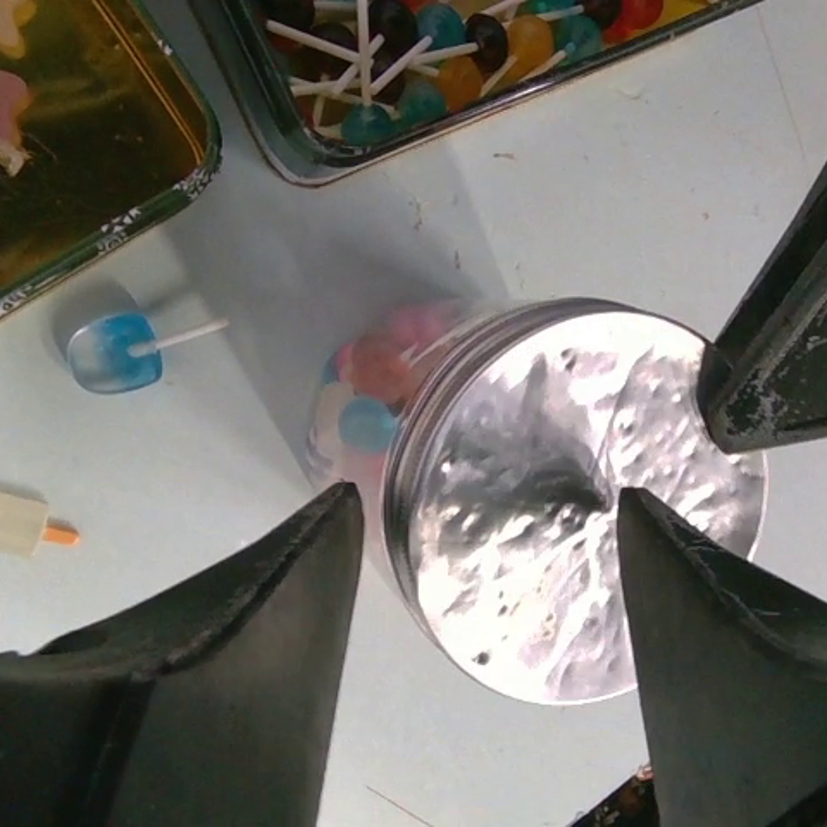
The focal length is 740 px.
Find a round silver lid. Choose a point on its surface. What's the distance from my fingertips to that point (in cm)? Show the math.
Where the fingertips would meet: at (482, 503), depth ≈ 14.9 cm
Round silver lid: at (552, 417), depth ≈ 14.7 cm
Ahead = object depth - fingertip depth = 14.7 - 14.9 = -0.2 cm
Right of the fingertips ≈ 1.4 cm
Down from the fingertips ≈ -1.7 cm
Distance = √(ahead² + right² + down²) = √((-0.2)² + 1.4² + (-1.7)²) = 2.2 cm
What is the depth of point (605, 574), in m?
0.15
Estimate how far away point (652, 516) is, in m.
0.12
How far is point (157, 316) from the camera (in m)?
0.20
